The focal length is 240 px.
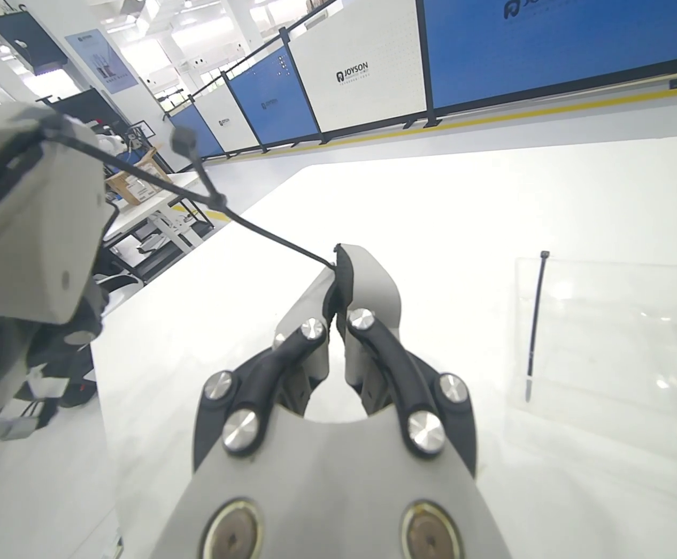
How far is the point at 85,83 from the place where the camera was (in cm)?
283.8

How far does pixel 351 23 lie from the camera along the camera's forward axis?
5.428 feet

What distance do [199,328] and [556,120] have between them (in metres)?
2.176

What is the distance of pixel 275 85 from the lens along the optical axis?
2.374 m

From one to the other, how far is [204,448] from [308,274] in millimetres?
266

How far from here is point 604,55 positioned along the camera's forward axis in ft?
4.029

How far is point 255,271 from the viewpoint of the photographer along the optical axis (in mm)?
381

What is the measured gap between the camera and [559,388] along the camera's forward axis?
0.495 feet

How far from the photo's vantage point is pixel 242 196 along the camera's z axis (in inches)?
94.98

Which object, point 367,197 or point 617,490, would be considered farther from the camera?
point 367,197

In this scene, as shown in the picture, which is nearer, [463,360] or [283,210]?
[463,360]

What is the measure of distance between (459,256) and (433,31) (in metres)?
2.142

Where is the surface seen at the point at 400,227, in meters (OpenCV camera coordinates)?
(0.085, -0.071, 0.316)

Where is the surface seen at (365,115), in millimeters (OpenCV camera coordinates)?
(261, -1570, 2145)

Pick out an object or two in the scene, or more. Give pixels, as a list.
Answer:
- black zip tie (275, 239)
- clear tray (610, 339)

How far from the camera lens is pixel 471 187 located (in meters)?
0.312

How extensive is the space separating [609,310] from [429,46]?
2.233 metres

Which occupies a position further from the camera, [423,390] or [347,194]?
[347,194]
